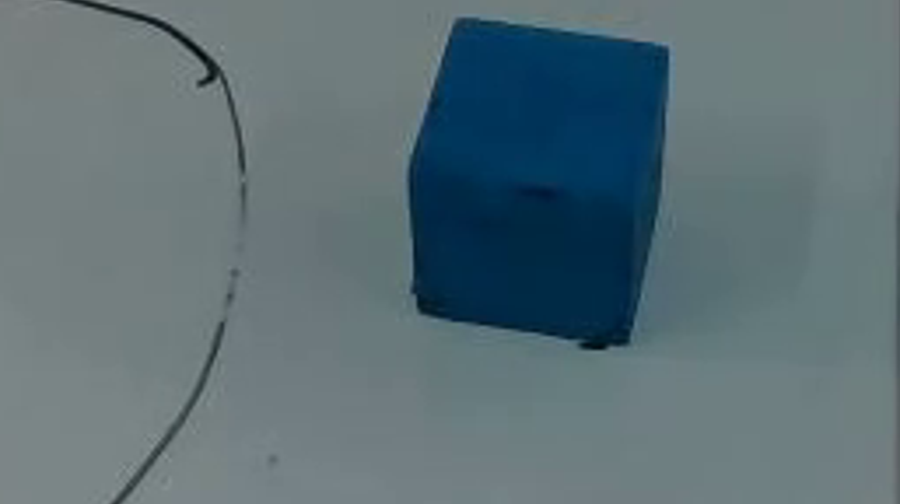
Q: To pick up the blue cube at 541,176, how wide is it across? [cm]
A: ~5.4 cm.
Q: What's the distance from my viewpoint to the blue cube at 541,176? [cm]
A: ~44.6 cm.
